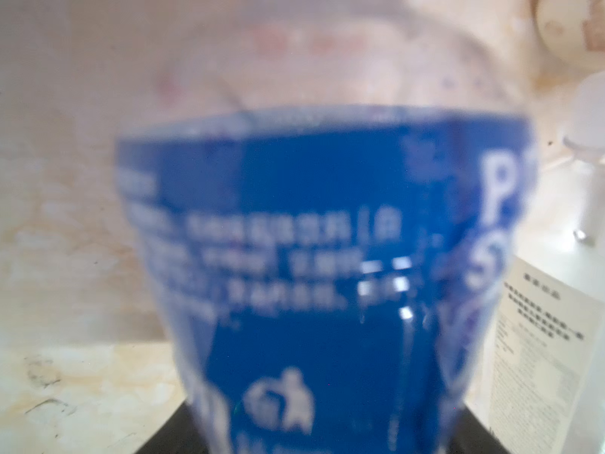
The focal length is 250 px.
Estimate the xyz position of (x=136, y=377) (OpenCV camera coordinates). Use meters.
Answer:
(-0.065, 0.055, 0.106)

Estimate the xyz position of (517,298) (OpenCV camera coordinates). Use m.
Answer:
(0.086, 0.027, 0.097)

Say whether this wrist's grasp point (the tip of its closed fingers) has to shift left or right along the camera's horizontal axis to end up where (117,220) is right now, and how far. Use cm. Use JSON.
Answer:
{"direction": "left", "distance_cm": 6.2}

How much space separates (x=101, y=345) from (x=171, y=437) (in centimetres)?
5.9

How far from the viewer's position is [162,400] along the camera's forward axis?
0.374ft

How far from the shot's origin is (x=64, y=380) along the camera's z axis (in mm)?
101

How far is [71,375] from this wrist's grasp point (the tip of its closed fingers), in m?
0.090

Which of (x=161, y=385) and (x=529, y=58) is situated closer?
(x=529, y=58)

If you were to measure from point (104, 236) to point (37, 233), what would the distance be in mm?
16

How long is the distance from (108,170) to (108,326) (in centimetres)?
5.3

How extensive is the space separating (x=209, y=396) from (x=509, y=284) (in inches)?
4.53

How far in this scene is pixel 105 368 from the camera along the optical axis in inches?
4.03

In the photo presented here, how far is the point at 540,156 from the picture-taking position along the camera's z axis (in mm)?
98

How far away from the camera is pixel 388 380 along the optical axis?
0.240ft

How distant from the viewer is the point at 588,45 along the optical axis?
6.9cm

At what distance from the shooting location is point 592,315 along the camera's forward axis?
73 millimetres

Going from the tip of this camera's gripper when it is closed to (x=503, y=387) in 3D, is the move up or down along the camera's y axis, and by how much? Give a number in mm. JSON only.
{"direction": "down", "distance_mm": 28}

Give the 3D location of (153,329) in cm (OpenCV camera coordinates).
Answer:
(-5.5, 3.5, 9.9)

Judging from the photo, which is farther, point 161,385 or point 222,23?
point 161,385

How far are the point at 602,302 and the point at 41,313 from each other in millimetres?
174

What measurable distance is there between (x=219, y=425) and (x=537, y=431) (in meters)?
0.137

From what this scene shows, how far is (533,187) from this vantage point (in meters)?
0.104

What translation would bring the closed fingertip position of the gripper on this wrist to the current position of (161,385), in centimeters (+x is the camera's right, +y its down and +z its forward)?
(-6.3, 1.4, 1.4)

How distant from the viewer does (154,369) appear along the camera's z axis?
0.350ft

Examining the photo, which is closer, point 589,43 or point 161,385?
point 589,43
